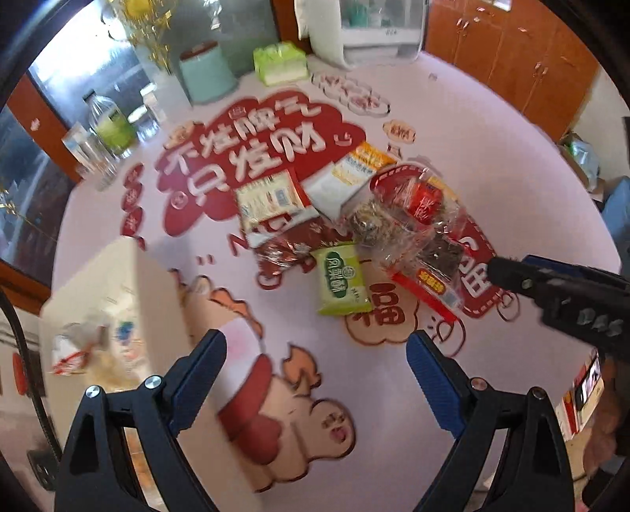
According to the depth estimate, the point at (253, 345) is 8.8 inches from the camera.
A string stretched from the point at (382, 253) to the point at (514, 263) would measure 5.1 inches.
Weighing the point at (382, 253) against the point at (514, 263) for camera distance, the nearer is the point at (514, 263).
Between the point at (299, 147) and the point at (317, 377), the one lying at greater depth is the point at (299, 147).
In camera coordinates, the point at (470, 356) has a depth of 7.8 inches.
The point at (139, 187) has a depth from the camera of 13.1 inches.
